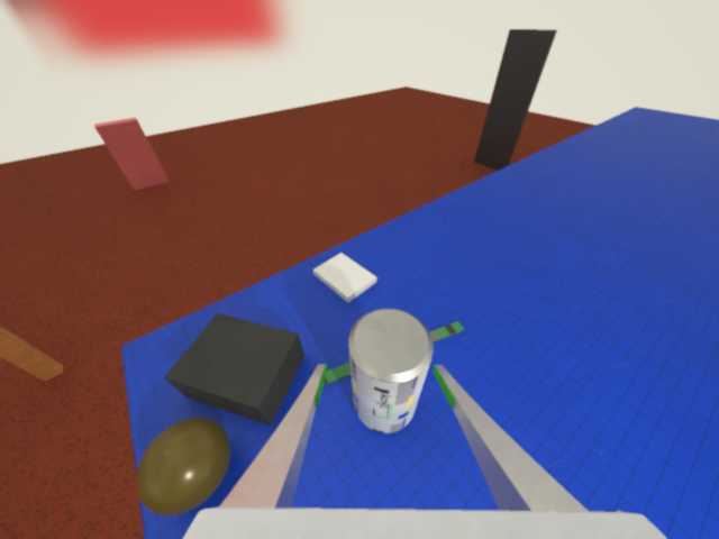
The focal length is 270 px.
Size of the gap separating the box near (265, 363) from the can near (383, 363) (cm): 7 centimeters
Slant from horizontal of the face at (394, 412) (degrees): 90 degrees
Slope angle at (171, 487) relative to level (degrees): 43 degrees
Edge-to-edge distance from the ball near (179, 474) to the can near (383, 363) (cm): 12 centimeters
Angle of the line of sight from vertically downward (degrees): 47 degrees
